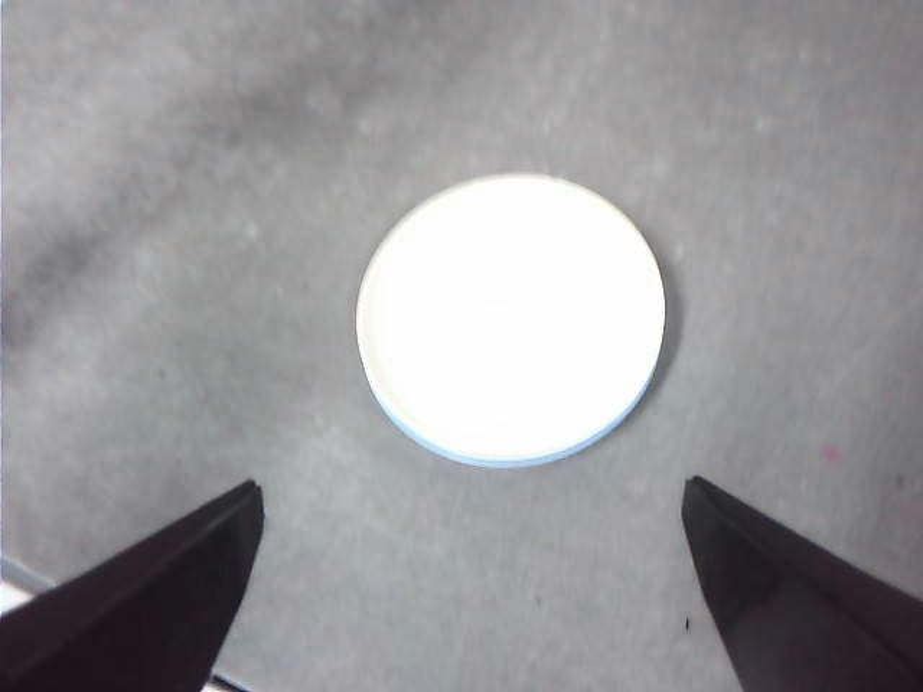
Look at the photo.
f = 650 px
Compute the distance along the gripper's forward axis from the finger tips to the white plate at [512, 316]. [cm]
33.4 cm

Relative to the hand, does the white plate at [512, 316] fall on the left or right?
right

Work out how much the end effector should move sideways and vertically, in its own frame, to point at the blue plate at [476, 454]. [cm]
right: 0.2 cm; down: 14.0 cm

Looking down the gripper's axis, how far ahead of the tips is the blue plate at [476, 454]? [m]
0.250 m

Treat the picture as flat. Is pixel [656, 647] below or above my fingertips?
below

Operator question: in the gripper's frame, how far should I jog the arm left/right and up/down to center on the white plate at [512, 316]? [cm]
right: 2.8 cm; down: 7.7 cm

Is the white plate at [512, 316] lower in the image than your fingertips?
no

